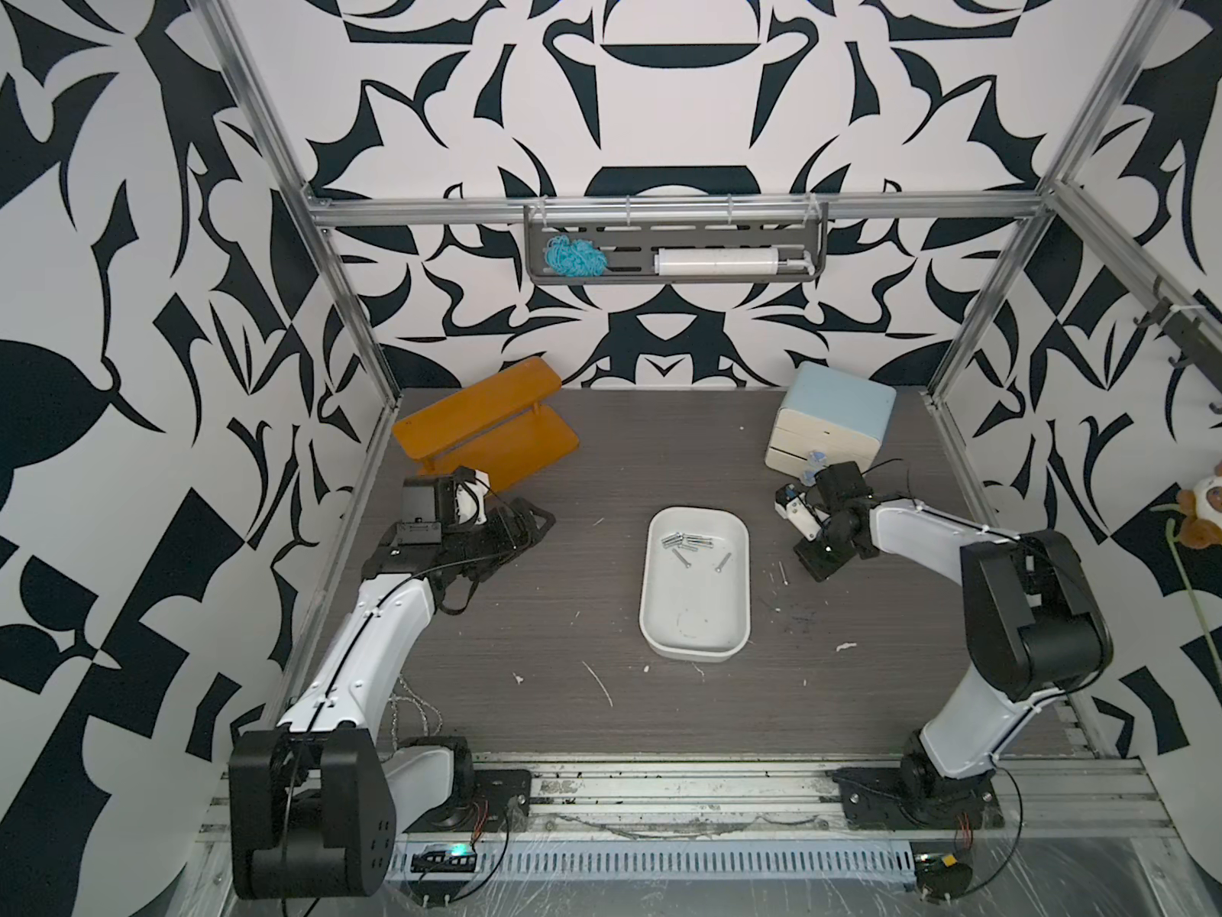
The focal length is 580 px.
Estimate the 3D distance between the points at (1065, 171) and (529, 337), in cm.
93.1
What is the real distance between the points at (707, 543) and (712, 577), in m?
0.06
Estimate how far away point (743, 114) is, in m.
0.85
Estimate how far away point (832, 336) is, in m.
1.17
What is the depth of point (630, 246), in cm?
94.5
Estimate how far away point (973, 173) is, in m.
0.92
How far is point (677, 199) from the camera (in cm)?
93.3
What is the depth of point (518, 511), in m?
0.76
